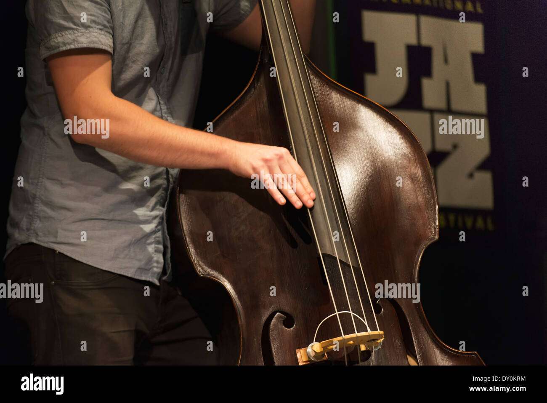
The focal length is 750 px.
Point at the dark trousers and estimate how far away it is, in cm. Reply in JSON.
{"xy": [102, 314], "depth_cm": 136.4}
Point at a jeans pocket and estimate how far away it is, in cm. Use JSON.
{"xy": [78, 272], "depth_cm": 136.4}
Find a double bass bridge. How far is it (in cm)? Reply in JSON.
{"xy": [335, 342], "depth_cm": 121.9}
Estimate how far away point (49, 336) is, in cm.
134.9
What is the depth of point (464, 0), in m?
1.739
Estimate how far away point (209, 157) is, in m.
1.311
